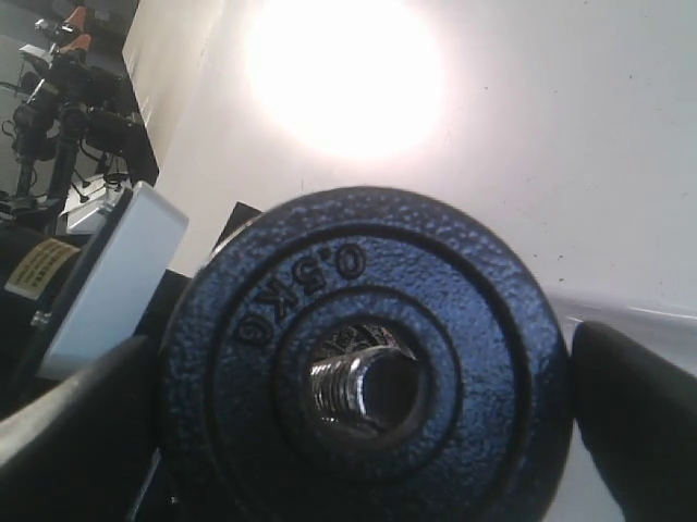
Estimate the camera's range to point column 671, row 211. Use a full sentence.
Along the camera's viewing axis, point column 671, row 211 is 8.4 inches out.
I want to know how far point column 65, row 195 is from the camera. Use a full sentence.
From the viewpoint of this photo, point column 65, row 195 is 56.9 inches away.
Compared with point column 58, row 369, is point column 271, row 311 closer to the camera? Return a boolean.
True
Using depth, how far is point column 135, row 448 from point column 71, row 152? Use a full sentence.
The direct distance between point column 135, row 448 and point column 71, row 152 works out to 57.3 inches.
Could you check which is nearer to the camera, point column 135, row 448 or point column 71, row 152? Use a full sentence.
In the comparison between point column 135, row 448 and point column 71, row 152, the closer to the camera is point column 135, row 448.
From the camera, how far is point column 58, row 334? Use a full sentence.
In camera coordinates, point column 58, row 334 has a depth of 6.9 inches.
